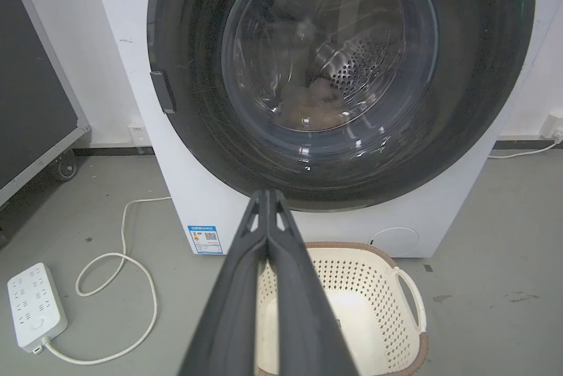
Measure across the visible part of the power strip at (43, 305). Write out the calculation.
True span ≈ 11.2 cm
Edges: (12, 317), (60, 300)
Apparent span = √((60 - 12)² + (317 - 300)²) = 51 px
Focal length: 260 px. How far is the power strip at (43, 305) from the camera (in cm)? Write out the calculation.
Depth = focal length · true span / apparent span = 260 · 11.2 / 51 = 57.1 cm
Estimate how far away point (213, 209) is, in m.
0.564
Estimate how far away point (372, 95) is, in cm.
41.0
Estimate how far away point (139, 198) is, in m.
0.927
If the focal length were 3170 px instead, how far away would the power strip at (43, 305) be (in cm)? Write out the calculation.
Depth = focal length · true span / apparent span = 3170 · 11.2 / 51 = 696.2 cm
